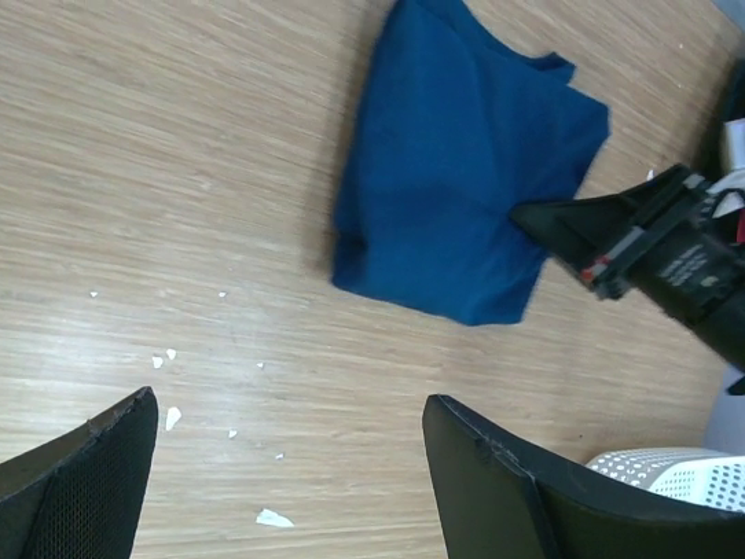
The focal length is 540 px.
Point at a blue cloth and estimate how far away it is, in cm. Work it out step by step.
Pixel: (474, 129)
Edge pixels: (430, 312), (504, 45)
Apparent size = sqrt((504 - 430)^2 + (312 - 45)^2) = 277 px
Physical size ≈ 22.0 cm
Distance = focal length * physical size / apparent size = 540 * 22.0 / 277 = 42.9 cm
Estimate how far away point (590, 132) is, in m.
0.46
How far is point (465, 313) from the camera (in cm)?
43.9
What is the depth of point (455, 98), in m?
0.39
